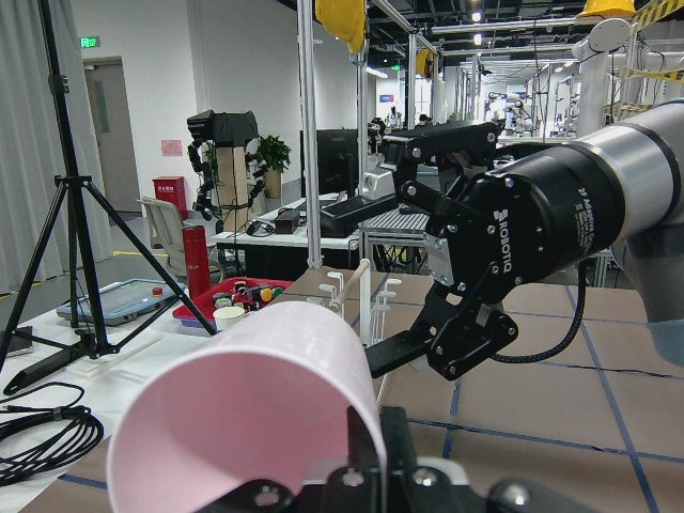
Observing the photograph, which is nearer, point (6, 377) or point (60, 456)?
point (60, 456)

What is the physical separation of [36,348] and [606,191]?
1.27m

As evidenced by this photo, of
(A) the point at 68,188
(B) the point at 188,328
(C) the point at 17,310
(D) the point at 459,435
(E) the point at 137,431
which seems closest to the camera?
(E) the point at 137,431

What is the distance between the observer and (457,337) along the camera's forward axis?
305 millimetres

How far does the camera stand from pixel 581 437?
0.70 metres

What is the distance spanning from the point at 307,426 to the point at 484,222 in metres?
0.15

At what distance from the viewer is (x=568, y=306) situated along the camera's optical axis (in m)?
1.18

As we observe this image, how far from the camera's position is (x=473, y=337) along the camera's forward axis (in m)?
0.31

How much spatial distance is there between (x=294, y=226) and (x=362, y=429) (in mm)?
2184

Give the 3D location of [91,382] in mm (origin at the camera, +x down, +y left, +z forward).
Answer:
(257, 527, 1029)

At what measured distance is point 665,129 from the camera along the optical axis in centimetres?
32.2

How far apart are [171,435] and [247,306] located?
1.22m

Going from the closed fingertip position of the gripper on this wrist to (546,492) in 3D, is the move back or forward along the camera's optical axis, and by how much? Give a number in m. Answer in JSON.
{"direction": "back", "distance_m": 0.053}

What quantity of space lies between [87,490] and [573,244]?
639mm

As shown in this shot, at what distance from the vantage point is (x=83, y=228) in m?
1.01

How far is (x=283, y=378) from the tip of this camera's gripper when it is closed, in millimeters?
61

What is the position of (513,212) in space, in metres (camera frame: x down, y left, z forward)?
(-0.027, -0.098, 0.289)

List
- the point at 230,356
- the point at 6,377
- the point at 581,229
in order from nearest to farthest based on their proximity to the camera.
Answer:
1. the point at 230,356
2. the point at 581,229
3. the point at 6,377

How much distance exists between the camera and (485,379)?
0.86 metres

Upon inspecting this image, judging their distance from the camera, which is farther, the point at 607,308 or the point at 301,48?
the point at 301,48

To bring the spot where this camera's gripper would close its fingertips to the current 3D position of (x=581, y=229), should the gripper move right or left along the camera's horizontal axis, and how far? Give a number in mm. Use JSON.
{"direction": "right", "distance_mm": 127}

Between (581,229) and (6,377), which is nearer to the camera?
(581,229)

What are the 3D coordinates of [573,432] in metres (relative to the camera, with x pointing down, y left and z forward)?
(0.252, -0.331, 0.717)

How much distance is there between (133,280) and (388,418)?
62.69 inches

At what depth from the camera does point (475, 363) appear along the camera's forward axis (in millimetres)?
309

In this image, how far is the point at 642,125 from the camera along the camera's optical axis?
32.6 centimetres

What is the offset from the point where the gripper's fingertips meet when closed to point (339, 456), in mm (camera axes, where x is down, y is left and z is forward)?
(24, 15, 43)
